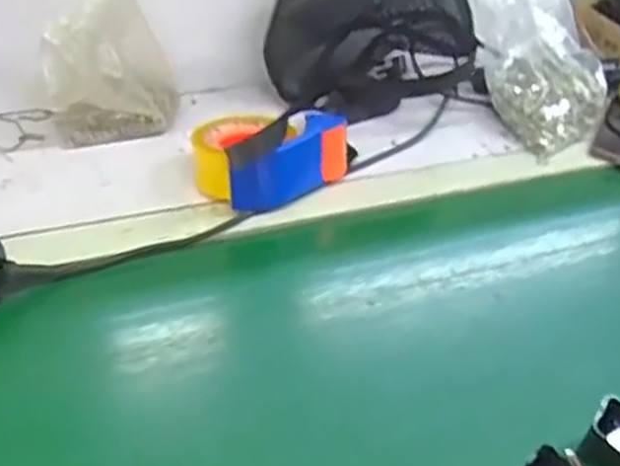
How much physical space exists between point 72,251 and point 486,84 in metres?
0.598

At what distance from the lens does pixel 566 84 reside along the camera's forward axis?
0.940 meters

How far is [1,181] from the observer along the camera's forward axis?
0.784m

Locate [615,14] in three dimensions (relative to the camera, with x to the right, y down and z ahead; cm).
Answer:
(44.0, -31.4, 113.5)

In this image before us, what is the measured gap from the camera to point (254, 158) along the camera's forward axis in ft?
2.422

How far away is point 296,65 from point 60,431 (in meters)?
0.516

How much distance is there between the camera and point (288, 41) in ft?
3.117

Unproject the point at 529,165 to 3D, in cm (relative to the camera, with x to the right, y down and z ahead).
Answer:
(25.8, -7.9, 91.6)

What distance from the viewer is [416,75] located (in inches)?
39.23

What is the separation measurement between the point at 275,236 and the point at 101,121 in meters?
0.241

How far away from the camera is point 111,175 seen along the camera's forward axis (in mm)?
798

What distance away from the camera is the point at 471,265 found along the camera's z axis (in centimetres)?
75.2

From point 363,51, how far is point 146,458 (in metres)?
0.578

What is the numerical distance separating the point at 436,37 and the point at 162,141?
0.364 m

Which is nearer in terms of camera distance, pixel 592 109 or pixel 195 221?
pixel 195 221

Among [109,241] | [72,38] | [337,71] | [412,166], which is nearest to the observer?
[109,241]

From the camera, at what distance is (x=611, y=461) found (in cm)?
54.6

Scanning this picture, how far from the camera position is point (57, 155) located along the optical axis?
826 millimetres

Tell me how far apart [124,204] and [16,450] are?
0.265m

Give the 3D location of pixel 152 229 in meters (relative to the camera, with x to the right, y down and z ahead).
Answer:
(-0.146, -0.003, 0.719)

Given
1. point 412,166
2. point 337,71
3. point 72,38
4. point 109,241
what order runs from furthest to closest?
point 337,71 → point 412,166 → point 72,38 → point 109,241

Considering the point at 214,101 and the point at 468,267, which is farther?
the point at 214,101
